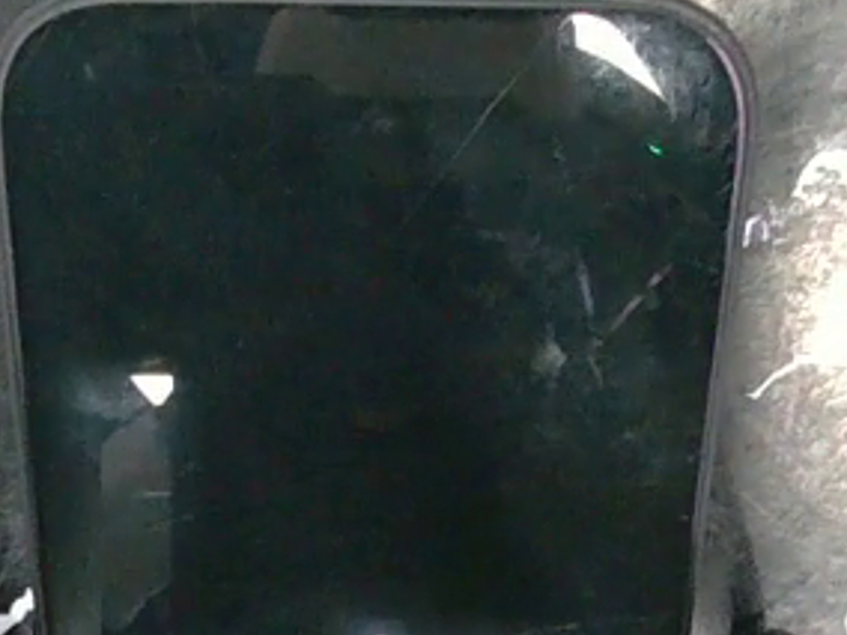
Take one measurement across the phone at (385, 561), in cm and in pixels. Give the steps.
Physical size: about 7.1 cm
Opposite edges: (37, 561), (693, 561)
Size in the image = 693 - 37 = 656 px
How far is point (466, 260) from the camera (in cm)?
12.5
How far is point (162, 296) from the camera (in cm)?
12.8
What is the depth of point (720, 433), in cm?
13.8
